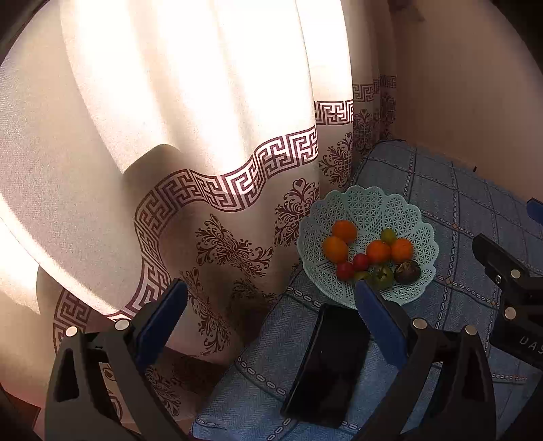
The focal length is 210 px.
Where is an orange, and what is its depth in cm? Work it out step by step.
Pixel: (334, 248)
Edges: (332, 236), (338, 263)
Apparent size = sqrt((338 - 332)**2 + (263 - 236)**2) = 28 px
Real size ~ 4.1 cm
Depth = focal length * real size / apparent size = 210 * 4.1 / 28 = 30.7 cm
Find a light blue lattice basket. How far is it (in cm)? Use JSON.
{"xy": [374, 212], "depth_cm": 33.5}
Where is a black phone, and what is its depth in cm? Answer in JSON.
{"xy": [323, 386], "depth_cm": 19.1}
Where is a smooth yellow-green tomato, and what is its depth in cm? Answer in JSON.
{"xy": [387, 234], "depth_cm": 29.6}
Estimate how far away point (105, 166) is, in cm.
13.7
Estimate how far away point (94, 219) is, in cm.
10.5
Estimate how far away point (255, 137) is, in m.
0.212
